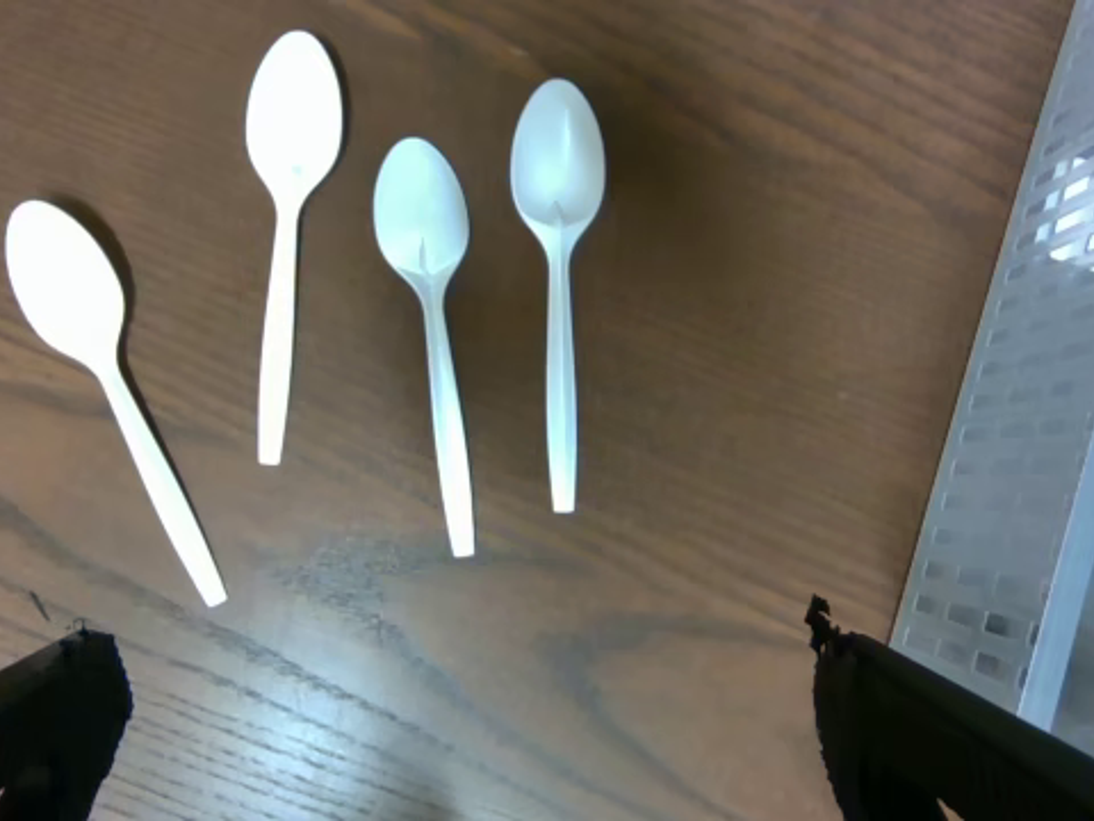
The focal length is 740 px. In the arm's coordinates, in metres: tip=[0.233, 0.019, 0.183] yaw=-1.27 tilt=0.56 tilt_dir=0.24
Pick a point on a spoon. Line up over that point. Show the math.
Spoon: pixel (62, 277)
Going straight down, the gripper lands at: (438, 547)
Gap right in the picture: about -0.147 m
Gap up in the picture: about 0.101 m
Picture right, in the arm's axes = (cos(yaw), sin(yaw)) = (cos(-1.27), sin(-1.27)) = (0.296, -0.955)
Picture up, in the arm's axes = (-sin(yaw), cos(yaw)) = (0.955, 0.296)
Move = gap right * picture right + gap up * picture up = -0.147 * (0.296, -0.955) + 0.101 * (0.955, 0.296) = (0.053, 0.170) m
Target = tip + move = (0.233, 0.019) + (0.053, 0.170) = (0.286, 0.189) m
Distance to move = sqrt(0.053^2 + 0.170^2) = 0.178 m
Lined up already (within 0.02 m)? 0.178 >= 0.02, so no
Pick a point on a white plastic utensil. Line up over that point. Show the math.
White plastic utensil: pixel (297, 103)
Going straight down, the gripper lands at: (438, 547)
Gap right in the picture: about -0.059 m
Gap up in the picture: about 0.173 m
Picture right, in the arm's axes = (cos(yaw), sin(yaw)) = (cos(-1.27), sin(-1.27)) = (0.296, -0.955)
Picture up, in the arm's axes = (-sin(yaw), cos(yaw)) = (0.955, 0.296)
Move = gap right * picture right + gap up * picture up = -0.059 * (0.296, -0.955) + 0.173 * (0.955, 0.296) = (0.148, 0.108) m
Target = tip + move = (0.233, 0.019) + (0.148, 0.108) = (0.381, 0.127) m
Distance to move = sqrt(0.148^2 + 0.108^2) = 0.183 m
Lined up already (within 0.02 m)? 0.183 >= 0.02, so no
